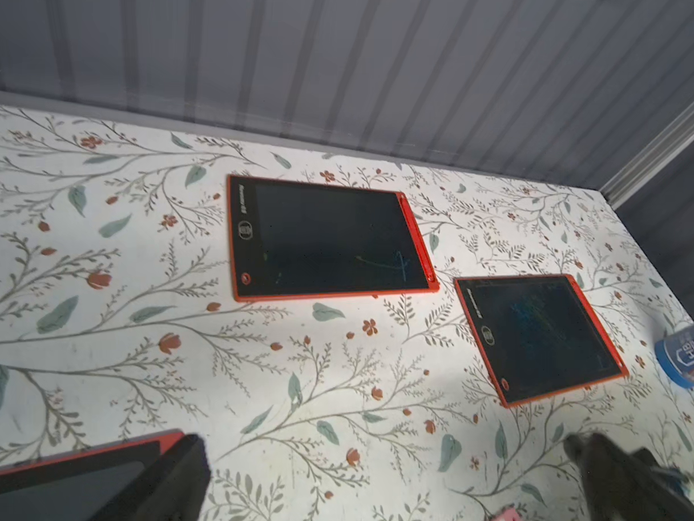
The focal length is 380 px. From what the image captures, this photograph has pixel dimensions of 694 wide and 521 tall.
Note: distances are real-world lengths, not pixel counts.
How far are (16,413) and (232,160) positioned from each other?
0.889 feet

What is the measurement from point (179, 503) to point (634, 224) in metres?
0.928

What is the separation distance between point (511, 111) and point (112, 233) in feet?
1.749

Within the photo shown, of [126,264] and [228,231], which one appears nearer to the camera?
[126,264]

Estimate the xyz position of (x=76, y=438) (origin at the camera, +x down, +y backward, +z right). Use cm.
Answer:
(10.3, -27.2, -16.8)

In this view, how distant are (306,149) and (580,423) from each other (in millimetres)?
438

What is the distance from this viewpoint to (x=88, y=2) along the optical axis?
368 millimetres

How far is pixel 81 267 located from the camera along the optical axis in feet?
1.083

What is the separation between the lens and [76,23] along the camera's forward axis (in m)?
0.381

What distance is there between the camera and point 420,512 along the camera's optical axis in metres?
0.308

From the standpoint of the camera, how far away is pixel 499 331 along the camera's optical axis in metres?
0.434

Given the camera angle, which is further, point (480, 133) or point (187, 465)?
point (480, 133)

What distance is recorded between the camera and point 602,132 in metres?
0.633

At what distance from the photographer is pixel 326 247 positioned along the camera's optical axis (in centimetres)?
41.8

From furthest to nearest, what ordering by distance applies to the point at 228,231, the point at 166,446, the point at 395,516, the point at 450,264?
the point at 450,264 > the point at 228,231 > the point at 395,516 > the point at 166,446

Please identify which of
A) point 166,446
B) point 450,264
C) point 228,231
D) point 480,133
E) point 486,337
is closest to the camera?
point 166,446

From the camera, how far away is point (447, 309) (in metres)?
0.431

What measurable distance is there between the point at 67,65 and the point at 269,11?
8.21 inches

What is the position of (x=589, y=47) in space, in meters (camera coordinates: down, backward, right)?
(-0.282, -0.487, 0.344)

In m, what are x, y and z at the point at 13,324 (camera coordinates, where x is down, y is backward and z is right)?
(0.039, -0.296, -0.225)

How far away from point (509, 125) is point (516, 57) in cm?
11.7

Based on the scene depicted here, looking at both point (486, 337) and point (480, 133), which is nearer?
point (486, 337)

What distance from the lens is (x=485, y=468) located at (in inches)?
13.51
